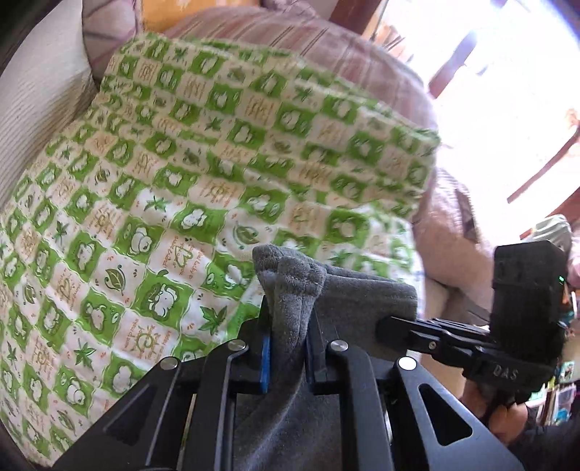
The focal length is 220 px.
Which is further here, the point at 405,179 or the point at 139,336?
the point at 405,179

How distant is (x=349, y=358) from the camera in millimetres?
67

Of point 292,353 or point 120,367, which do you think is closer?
point 292,353

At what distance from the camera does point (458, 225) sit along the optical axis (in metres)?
0.42

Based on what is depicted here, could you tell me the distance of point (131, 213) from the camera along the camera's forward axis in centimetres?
17.5

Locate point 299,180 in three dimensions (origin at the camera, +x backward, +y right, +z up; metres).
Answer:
(-0.231, 0.013, 0.068)

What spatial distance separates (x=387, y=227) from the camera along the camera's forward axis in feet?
0.80

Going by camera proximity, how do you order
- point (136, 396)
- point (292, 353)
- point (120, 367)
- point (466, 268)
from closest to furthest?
point (136, 396) < point (292, 353) < point (120, 367) < point (466, 268)

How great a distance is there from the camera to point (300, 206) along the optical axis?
21.9 cm

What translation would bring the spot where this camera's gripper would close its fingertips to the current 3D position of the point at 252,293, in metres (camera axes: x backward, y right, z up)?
(-0.044, -0.027, -0.004)

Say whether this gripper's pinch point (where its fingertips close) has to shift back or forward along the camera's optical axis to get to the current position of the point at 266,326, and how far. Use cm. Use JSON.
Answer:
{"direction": "back", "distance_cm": 4.1}

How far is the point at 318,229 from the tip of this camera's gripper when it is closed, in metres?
0.10

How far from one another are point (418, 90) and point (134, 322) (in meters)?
0.57

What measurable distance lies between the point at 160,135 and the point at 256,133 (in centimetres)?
12.1

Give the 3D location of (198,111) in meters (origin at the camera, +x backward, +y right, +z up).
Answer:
(-0.233, -0.115, 0.172)

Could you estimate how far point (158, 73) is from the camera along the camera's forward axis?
20.7 cm

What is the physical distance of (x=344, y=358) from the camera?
0.220 ft

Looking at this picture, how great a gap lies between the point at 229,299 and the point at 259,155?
15.6 centimetres

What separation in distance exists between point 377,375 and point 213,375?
54 millimetres

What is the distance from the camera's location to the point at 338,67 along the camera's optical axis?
0.25 m

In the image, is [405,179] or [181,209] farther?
[405,179]

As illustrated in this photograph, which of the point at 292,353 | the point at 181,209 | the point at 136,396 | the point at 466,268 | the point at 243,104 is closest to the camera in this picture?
the point at 136,396

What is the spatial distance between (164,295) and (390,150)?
0.29m

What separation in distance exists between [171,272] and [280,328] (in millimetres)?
121

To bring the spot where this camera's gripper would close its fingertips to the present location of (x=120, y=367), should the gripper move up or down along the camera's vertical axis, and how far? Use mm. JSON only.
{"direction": "down", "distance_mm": 64}

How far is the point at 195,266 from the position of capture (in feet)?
0.57

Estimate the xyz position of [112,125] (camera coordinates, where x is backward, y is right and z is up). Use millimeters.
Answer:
(-205, -244, 167)
